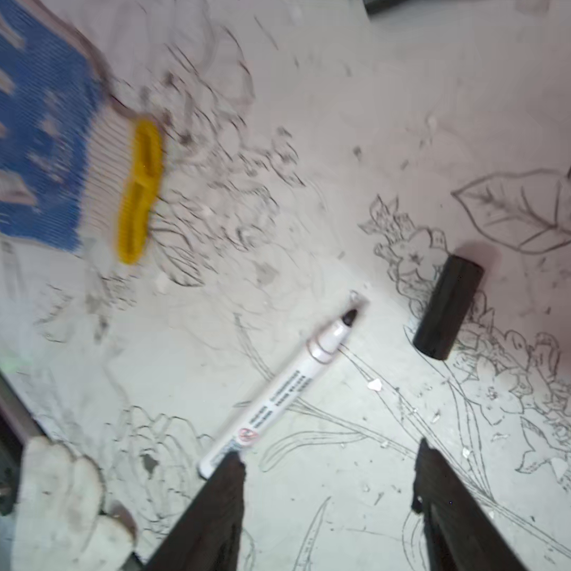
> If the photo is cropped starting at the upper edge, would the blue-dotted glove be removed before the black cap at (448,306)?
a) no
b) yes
b
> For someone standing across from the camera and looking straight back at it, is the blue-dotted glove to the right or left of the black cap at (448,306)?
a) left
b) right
b
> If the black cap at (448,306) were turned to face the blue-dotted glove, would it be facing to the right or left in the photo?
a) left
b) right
a
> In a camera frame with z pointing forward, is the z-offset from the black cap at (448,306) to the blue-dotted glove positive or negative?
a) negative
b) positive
b
